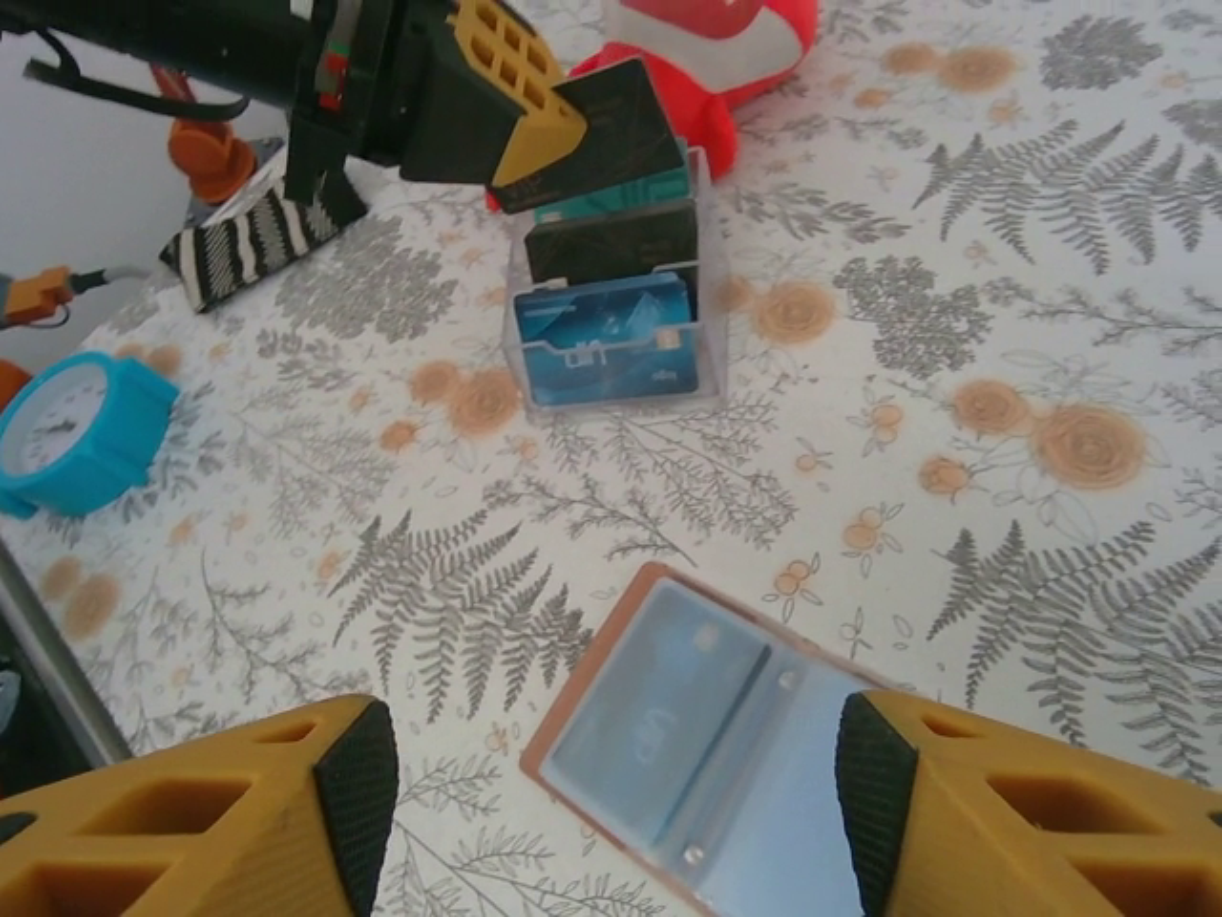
the blue VIP credit card at pixel <617, 339> z distance from camera	37.0 cm.
physical length of the blue VIP credit card at pixel <617, 339>	8.5 cm.
the blue VIP credit card at pixel <617, 339> real width	5.9 cm.
